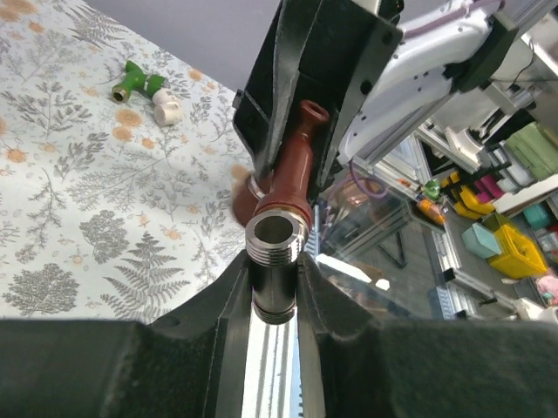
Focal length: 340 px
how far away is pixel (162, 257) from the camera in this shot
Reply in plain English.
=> The camera is separated from pixel (162, 257) by 440 millimetres.
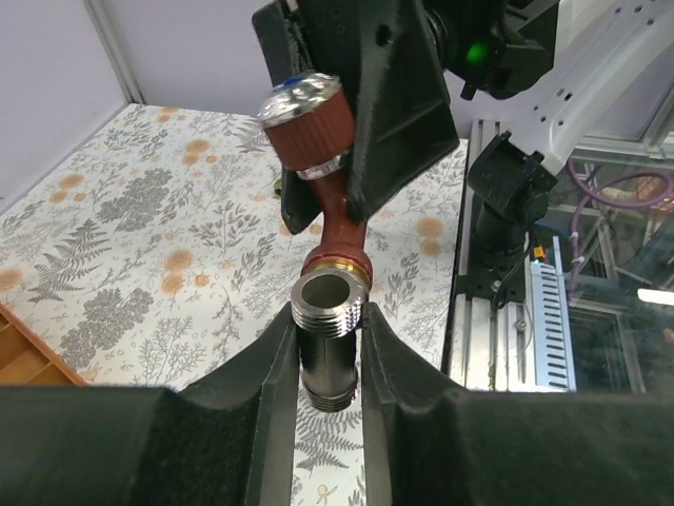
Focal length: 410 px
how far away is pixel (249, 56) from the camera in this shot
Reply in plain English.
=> The camera is separated from pixel (249, 56) by 779 millimetres.
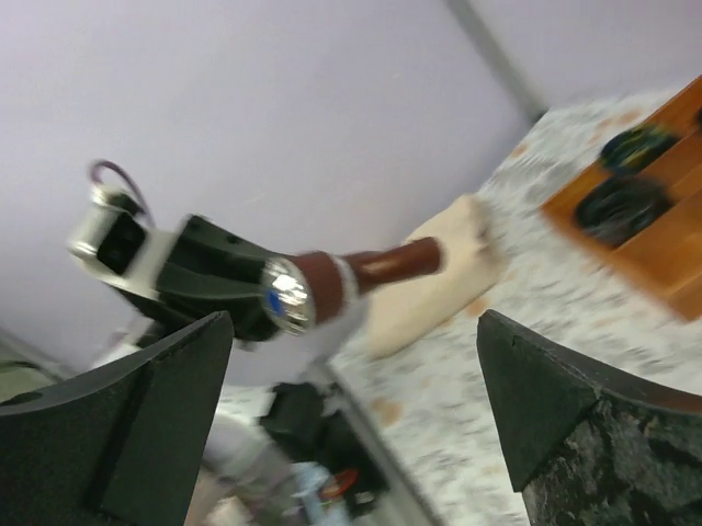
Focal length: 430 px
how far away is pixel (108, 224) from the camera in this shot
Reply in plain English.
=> The camera is separated from pixel (108, 224) by 291 millimetres.
